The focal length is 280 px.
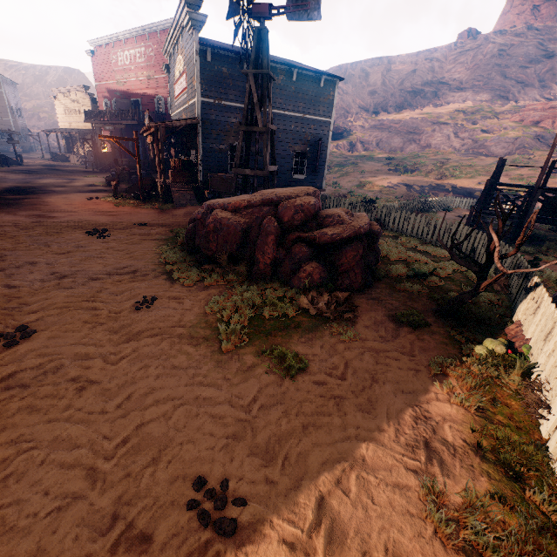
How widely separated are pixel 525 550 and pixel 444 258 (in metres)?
8.82

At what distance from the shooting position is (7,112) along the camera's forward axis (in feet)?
148

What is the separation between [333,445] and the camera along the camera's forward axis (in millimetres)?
2951

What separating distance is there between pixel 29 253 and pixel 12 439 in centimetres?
626

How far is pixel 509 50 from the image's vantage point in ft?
184

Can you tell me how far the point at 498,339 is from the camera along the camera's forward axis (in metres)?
4.76

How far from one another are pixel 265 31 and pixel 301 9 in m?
1.25

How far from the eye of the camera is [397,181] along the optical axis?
3159 centimetres

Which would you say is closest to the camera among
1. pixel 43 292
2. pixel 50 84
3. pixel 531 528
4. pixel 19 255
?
pixel 531 528

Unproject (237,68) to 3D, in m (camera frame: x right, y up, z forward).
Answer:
(-2.00, 10.28, 13.69)

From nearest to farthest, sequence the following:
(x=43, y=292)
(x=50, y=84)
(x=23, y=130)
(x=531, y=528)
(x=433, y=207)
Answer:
(x=531, y=528) < (x=43, y=292) < (x=433, y=207) < (x=23, y=130) < (x=50, y=84)

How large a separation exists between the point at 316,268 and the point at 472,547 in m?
4.84

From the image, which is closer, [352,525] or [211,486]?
[352,525]

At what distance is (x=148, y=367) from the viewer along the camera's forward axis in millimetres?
3783

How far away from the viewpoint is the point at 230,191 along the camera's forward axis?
1392 cm

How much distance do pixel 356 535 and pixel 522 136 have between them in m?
51.0

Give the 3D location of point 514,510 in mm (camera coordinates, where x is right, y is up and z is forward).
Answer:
(2102, -2064, 2477)

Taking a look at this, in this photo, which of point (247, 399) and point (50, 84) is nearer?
point (247, 399)

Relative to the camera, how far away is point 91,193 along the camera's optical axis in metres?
16.0

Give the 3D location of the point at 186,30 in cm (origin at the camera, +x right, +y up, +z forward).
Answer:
(-461, 1237, 1398)

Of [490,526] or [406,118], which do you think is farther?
[406,118]

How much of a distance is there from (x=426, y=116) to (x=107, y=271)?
6056cm

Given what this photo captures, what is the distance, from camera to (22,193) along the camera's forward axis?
14514 millimetres
